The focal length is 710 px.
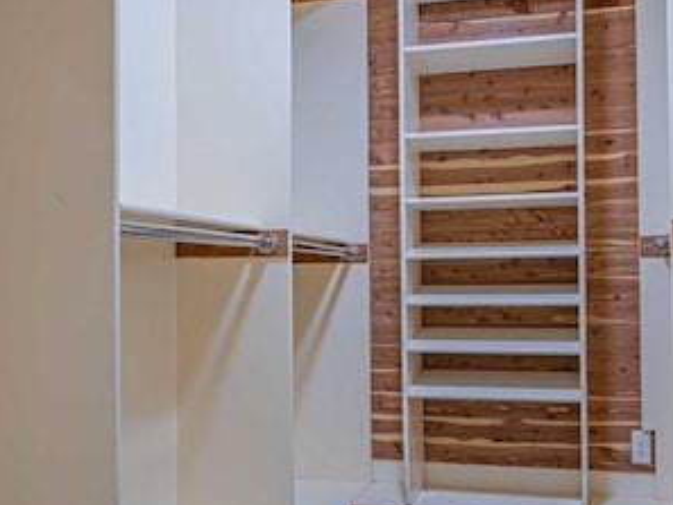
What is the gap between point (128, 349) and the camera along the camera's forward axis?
6.57 ft

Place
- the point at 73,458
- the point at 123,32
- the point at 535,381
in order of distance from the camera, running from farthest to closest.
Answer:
the point at 535,381, the point at 123,32, the point at 73,458

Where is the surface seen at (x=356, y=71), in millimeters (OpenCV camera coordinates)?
(94, -737, 2959)

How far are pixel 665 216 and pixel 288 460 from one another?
1648 mm

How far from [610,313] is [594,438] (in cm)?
49

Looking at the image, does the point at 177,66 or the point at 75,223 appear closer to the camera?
the point at 75,223

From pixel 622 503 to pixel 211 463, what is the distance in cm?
149

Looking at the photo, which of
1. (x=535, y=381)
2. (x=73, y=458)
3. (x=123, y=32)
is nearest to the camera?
(x=73, y=458)

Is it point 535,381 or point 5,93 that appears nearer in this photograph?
point 5,93

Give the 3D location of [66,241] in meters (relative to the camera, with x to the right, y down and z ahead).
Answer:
(-0.51, -0.02, 1.41)

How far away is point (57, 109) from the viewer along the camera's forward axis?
1.44 m

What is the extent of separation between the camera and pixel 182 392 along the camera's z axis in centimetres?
220

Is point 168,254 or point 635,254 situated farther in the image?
point 635,254

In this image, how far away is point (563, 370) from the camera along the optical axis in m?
2.67

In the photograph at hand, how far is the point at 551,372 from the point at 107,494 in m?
1.82

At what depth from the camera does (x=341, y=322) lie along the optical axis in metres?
2.90

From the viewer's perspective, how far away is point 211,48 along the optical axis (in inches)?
88.2

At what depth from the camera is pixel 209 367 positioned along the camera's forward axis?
7.15ft

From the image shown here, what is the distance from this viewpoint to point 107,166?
1403 mm

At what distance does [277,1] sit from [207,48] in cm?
26

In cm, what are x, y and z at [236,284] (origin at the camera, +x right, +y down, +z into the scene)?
(-29, 10, 217)

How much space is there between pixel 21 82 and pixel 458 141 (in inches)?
62.5

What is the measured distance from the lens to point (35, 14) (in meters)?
1.47
